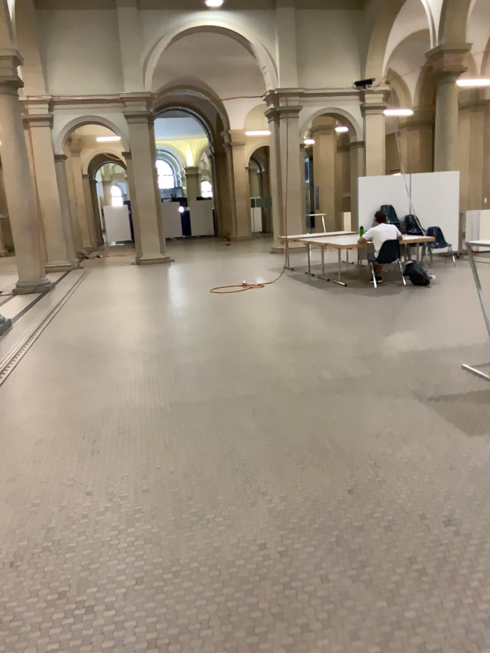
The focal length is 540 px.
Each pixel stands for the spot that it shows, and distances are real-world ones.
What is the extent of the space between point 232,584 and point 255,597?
122 millimetres

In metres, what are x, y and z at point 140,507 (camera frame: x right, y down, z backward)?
(-0.54, 0.98, -2.80)

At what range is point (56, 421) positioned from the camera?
407 cm

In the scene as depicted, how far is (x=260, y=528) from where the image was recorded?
256cm

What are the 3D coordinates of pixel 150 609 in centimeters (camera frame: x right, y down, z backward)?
(-36, 113, -209)

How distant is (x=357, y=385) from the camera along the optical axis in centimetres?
439

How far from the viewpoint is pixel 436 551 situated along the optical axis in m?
2.30

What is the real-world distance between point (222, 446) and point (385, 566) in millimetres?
1431

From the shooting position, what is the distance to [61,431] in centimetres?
386

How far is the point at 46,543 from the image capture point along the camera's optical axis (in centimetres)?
255

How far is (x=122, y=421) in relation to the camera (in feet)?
13.0

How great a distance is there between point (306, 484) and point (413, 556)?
29.6 inches

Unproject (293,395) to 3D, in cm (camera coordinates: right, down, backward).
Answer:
(39, 60, -426)

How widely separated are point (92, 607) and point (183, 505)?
29.8 inches

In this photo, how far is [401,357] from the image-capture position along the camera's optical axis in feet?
16.3

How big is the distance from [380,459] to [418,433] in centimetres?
44

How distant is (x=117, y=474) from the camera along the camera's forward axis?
316 cm

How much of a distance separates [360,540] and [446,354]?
293 centimetres
